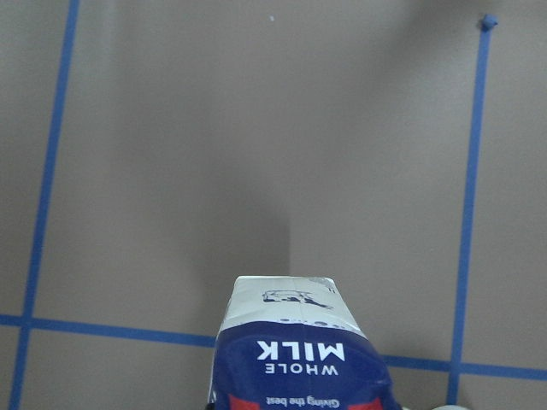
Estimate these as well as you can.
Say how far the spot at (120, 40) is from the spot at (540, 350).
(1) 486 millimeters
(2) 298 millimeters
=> 1
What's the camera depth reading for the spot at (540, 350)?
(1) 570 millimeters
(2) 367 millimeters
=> 2
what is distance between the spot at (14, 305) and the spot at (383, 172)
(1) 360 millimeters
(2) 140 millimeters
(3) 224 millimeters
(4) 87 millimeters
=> 1
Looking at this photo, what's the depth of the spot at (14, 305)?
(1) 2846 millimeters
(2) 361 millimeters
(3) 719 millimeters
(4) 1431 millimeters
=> 2
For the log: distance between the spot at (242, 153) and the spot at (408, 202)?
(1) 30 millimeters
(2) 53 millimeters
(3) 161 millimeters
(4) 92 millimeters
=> 3
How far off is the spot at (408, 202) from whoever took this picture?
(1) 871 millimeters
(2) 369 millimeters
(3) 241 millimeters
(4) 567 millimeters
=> 2
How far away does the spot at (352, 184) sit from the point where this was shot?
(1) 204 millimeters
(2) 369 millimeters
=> 2
